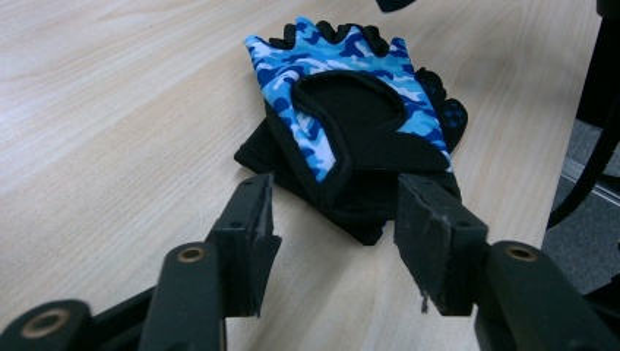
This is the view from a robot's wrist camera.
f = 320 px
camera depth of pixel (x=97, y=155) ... 137 mm
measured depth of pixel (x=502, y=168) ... 166 mm
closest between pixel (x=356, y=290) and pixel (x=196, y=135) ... pixel (x=356, y=290)
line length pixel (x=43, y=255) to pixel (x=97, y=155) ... 44 mm
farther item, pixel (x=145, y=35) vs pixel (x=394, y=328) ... pixel (x=145, y=35)
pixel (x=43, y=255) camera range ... 113 mm
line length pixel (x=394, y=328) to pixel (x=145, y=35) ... 197 mm
